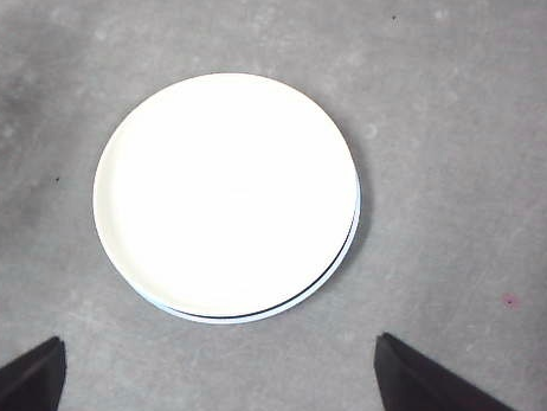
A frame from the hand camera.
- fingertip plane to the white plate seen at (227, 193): 31.8 cm
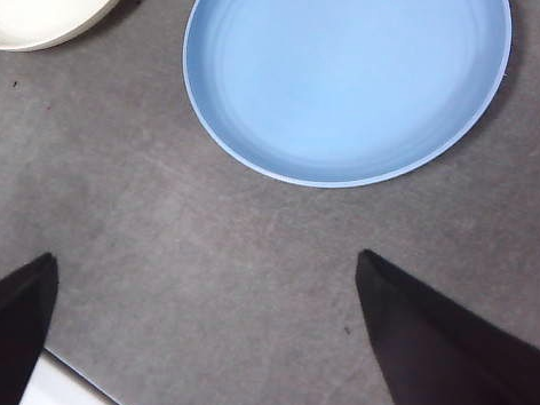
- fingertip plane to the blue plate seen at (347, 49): 24.0 cm
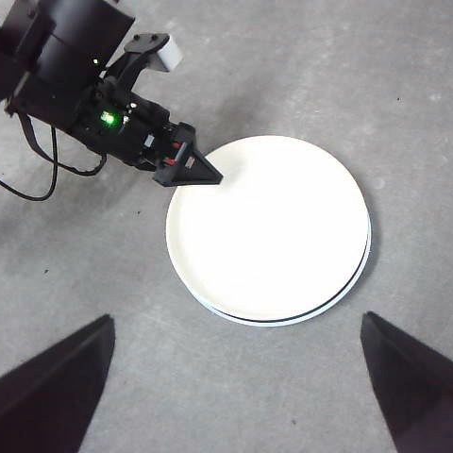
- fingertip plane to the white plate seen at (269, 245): 30.5 cm
